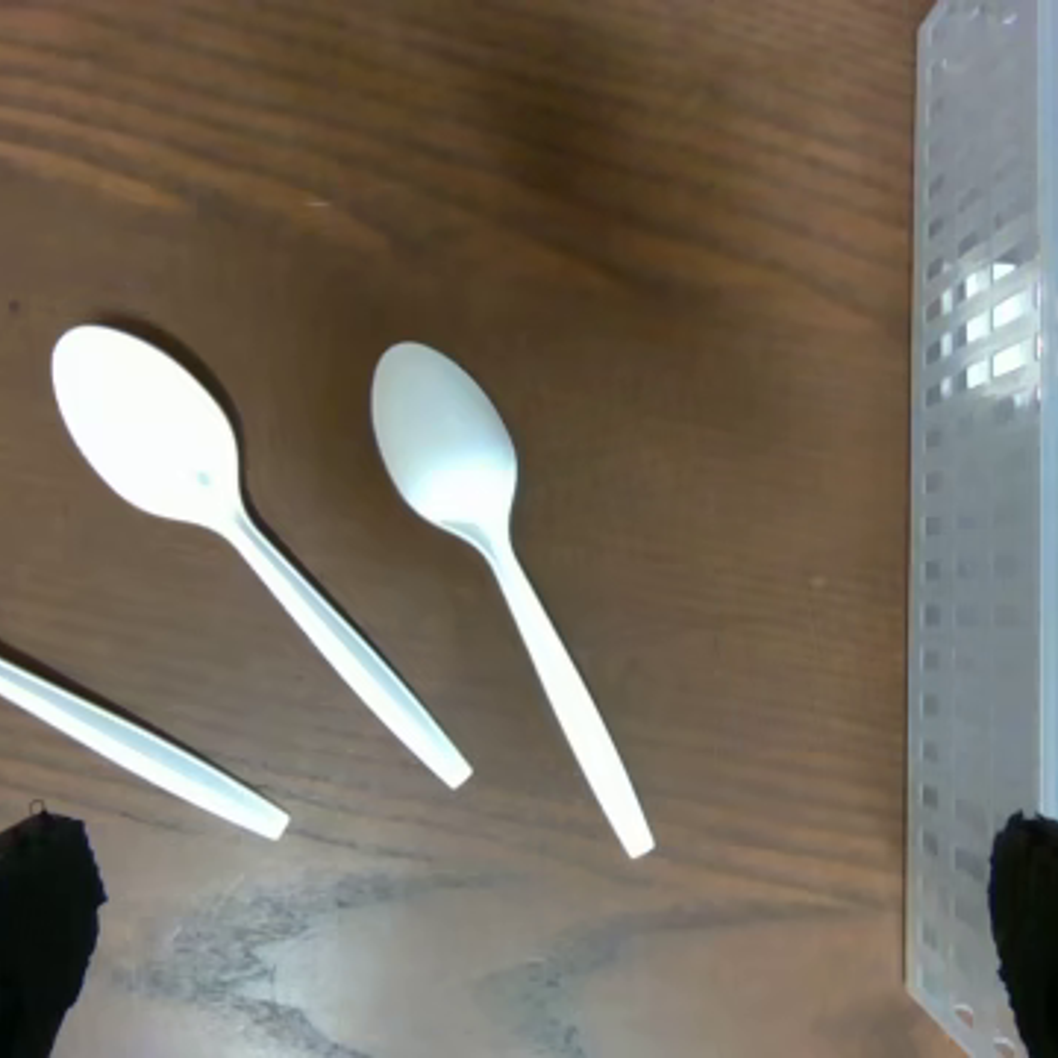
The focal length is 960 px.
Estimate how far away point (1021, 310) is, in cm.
23.9
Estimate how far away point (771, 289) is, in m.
0.309
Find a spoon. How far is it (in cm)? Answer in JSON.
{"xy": [445, 442], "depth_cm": 28.6}
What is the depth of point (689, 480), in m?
0.300
